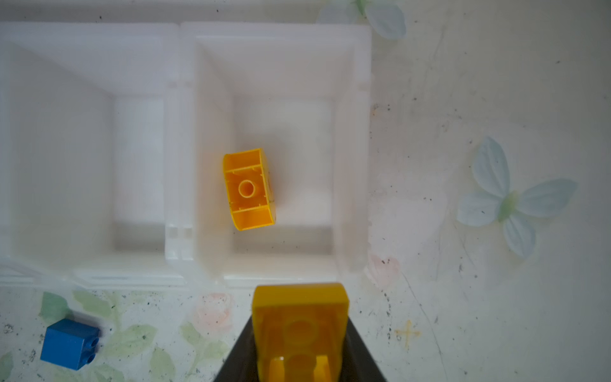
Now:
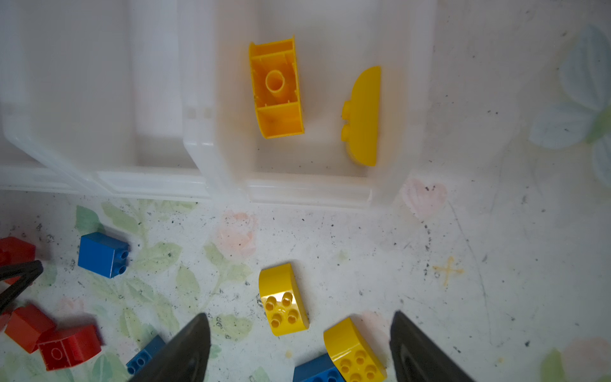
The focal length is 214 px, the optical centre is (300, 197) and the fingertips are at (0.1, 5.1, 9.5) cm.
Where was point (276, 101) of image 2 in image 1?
[249, 204]
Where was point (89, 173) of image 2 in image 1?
[65, 274]
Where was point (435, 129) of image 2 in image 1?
[385, 212]
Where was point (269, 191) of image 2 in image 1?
[243, 280]
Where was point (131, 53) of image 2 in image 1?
[113, 150]
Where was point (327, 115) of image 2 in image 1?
[295, 201]
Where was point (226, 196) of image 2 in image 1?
[204, 288]
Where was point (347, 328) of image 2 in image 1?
out of view
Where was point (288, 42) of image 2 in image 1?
[256, 152]
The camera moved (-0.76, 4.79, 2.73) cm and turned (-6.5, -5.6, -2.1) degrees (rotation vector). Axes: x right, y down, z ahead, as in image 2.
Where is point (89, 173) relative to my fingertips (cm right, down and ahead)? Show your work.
In image 1: (65, 274)
Lens distortion: small, but non-square pixels can throw off triangulation
Estimated depth ≈ 17.0 cm
Right of the camera = (x - centre x) * depth / focal length = (89 - 300) * 17.0 / 214 = -16.8 cm
Down from the camera = (y - centre y) * depth / focal length = (173 - 197) * 17.0 / 214 = -1.9 cm
Offset = (right, down, depth) - fingertips = (-16.8, -1.9, 17.0) - (0.1, 5.1, 9.5) = (-16.9, -7.0, 7.5) cm
Between the fingers? no
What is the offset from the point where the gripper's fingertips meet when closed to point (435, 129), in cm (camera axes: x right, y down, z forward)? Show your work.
In image 1: (385, 212)
Lens distortion: small, but non-square pixels can throw off triangulation
Estimated depth ≈ 18.2 cm
Right of the camera ≈ 11.5 cm
Down from the camera ≈ -5.4 cm
Offset = (right, down, depth) - fingertips = (11.5, -5.4, 18.2) - (0.1, 5.1, 9.5) = (11.4, -10.5, 8.7) cm
Between the fingers? no
